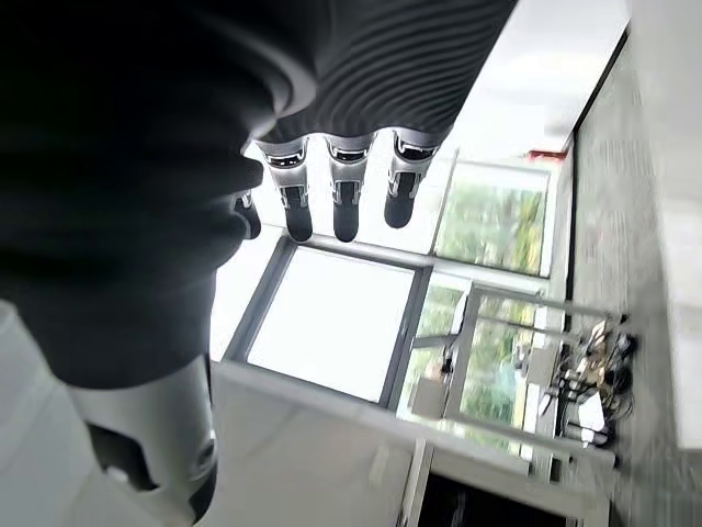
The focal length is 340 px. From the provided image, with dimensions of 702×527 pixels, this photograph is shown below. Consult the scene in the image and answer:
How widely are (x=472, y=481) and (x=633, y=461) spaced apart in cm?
62.5

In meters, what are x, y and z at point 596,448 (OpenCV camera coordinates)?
(1.216, 0.776, 1.603)

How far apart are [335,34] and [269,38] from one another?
0.083 feet

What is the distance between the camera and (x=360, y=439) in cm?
209.5

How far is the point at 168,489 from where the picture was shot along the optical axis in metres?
0.075

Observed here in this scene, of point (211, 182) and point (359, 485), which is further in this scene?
point (359, 485)

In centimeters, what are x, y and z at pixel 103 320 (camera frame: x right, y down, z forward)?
(-3.5, 0.6, 5.3)

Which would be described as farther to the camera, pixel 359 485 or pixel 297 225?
pixel 359 485

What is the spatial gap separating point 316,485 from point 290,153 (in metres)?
2.275

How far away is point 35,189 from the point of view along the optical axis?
0.041m

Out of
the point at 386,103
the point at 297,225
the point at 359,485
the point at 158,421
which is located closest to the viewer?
the point at 158,421

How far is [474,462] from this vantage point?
151.9 cm

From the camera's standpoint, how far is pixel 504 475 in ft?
4.867

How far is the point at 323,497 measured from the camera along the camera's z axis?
2001 millimetres

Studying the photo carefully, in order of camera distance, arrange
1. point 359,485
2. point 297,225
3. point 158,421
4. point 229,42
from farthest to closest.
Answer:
point 359,485 > point 297,225 > point 158,421 > point 229,42

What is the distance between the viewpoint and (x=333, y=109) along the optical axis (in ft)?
0.304

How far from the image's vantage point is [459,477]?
1503mm

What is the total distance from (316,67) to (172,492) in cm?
9.1

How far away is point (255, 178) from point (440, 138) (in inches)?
3.33

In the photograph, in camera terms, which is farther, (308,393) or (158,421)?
(308,393)

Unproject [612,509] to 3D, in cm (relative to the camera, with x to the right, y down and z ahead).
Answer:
(111.2, 91.3, 136.6)

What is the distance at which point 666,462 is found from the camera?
1188mm

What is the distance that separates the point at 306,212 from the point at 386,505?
7.219 ft
